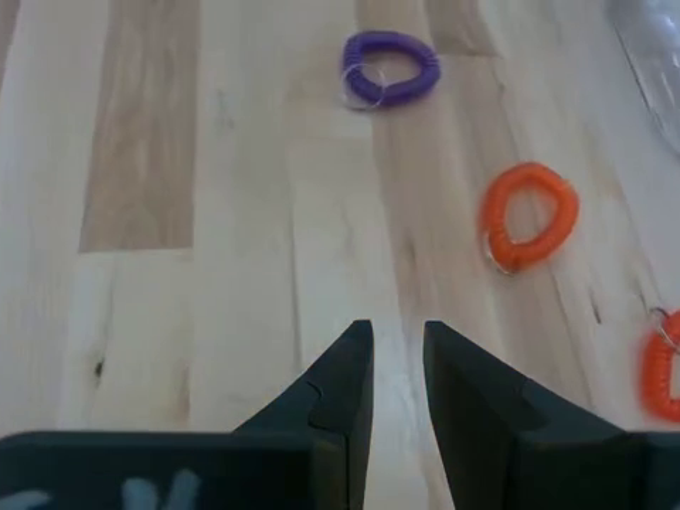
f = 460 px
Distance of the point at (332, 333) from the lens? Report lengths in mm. Depth: 190 mm.
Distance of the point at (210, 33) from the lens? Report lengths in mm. Depth: 248 mm.
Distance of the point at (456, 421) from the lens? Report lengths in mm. Depth: 80 mm.
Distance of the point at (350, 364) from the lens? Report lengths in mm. Depth: 80 mm.
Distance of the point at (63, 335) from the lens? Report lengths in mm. Depth: 179 mm.
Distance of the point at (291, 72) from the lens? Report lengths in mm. Depth: 243 mm.
